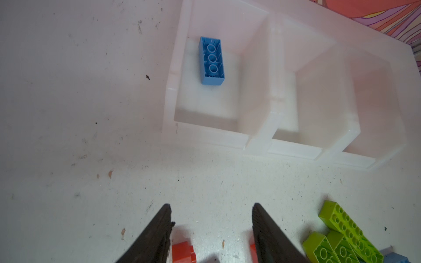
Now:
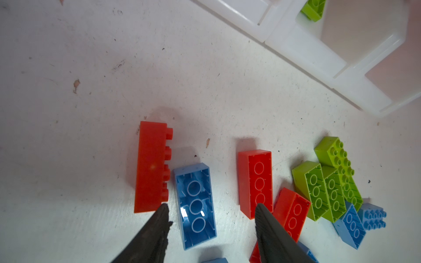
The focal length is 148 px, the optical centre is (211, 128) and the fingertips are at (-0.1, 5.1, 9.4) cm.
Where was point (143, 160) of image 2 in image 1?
out of view
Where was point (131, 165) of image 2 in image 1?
out of view
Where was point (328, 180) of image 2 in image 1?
[338, 249]
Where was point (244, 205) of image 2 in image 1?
out of view
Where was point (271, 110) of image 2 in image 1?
[270, 195]
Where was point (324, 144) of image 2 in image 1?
[326, 211]
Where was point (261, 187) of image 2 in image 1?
out of view
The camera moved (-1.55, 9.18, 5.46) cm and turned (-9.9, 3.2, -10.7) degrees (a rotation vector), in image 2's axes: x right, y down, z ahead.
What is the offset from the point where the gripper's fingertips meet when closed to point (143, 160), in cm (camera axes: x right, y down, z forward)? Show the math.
In image 1: out of view, so can't triangulate
Depth by eye ≈ 11.0 cm
Right of the camera ≈ -5.1 cm
Down from the camera ≈ 2.2 cm
From the fingertips = (right, down, depth) - fingertips = (-5.1, 2.2, 11.0) - (-0.1, 5.1, 9.4) = (-5.0, -2.9, 1.6) cm
Is that point where the fingertips would close? no
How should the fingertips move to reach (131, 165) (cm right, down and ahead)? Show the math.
In image 1: out of view, so can't triangulate
Depth by eye ≈ 13.4 cm
Right of the camera ≈ -7.3 cm
Down from the camera ≈ 3.1 cm
From the fingertips = (right, down, depth) - fingertips = (-7.3, 3.1, 13.4) - (-0.1, 5.1, 9.4) = (-7.2, -2.0, 4.0) cm
Is that point where the fingertips would close? no
